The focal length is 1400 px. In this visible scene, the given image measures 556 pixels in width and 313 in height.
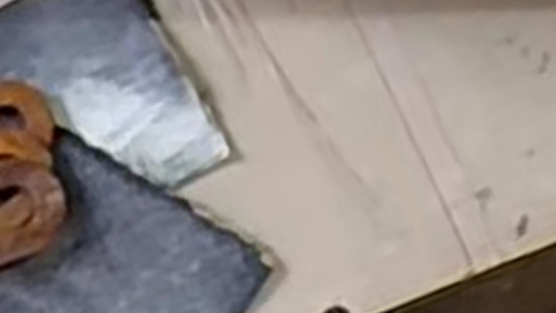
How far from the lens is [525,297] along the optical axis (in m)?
0.764

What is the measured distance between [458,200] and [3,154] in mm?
103

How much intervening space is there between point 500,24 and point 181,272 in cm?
9.7

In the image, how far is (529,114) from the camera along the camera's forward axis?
1.076 feet

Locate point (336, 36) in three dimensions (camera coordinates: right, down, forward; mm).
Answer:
(14, -29, 334)

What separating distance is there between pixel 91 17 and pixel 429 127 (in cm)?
8.4

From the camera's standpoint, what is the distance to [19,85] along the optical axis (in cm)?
32.6

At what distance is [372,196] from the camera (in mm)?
323

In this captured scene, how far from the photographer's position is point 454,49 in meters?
0.333

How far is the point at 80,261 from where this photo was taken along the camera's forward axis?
12.51 inches

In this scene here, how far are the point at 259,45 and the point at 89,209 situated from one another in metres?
0.055

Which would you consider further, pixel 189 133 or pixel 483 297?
pixel 483 297

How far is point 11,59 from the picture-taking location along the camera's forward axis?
33.0 centimetres

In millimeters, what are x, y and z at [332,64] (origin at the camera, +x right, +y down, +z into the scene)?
(13, -22, 332)

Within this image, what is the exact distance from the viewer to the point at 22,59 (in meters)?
0.330

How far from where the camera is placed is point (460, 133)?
1.070 ft

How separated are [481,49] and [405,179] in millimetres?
38

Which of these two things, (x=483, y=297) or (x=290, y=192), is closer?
(x=290, y=192)

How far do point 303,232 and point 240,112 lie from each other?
3.2 cm

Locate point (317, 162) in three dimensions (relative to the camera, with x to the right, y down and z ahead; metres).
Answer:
(0.009, 0.001, 0.325)

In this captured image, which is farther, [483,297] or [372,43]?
[483,297]
